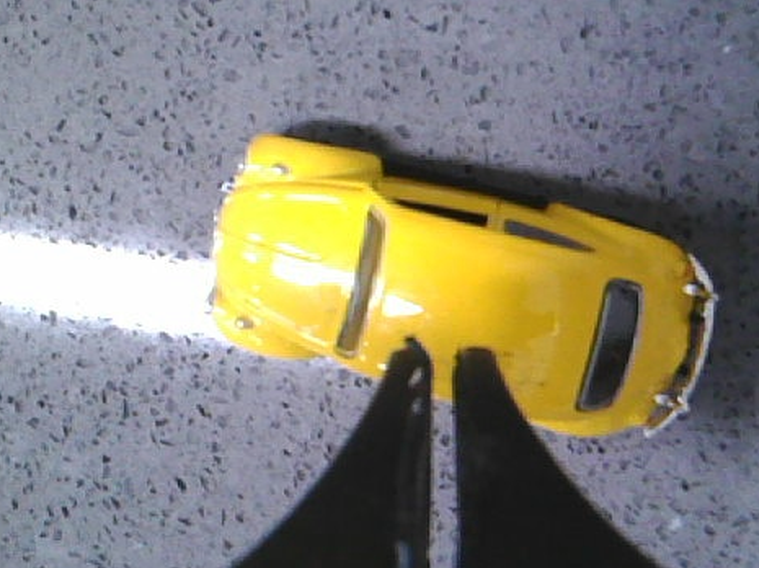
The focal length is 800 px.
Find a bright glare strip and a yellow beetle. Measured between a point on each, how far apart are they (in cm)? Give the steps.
Bright glare strip: at (69, 273), depth ≈ 19.2 cm
Yellow beetle: at (459, 297), depth ≈ 14.7 cm
Gap across the image ≈ 9.2 cm
Depth gap = 19.2 - 14.7 = 4.5 cm
Total distance = √(gap across the image² + depth gap²) = √(9.2² + 4.5²) = 10.2 cm
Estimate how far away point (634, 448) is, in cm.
18.5
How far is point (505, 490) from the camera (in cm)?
7.8
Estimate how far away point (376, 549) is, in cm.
6.9
